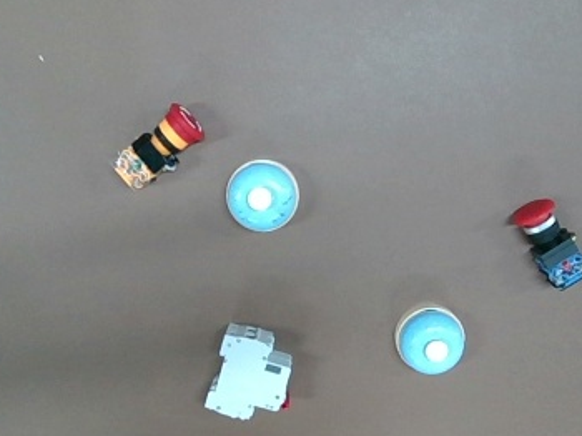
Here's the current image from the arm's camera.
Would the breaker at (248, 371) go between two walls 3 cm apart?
Nope.
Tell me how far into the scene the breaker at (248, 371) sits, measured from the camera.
~22.8 in.
